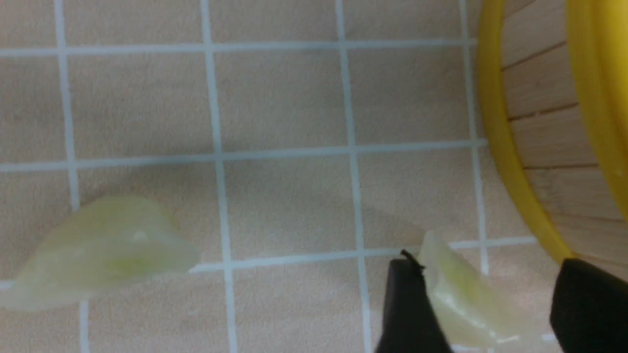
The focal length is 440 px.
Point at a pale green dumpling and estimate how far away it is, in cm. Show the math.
Pixel: (116, 244)
Endpoints: (80, 209), (103, 291)
Size in pixels = sqrt((103 - 80)**2 + (291 - 209)**2) = 85 px
True size ~ 2.9 cm
Depth = focal length * true size / size in pixels = 440 * 2.9 / 85 = 15.0 cm
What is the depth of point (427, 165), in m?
0.168
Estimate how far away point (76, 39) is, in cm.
15.1
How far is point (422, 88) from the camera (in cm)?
16.7
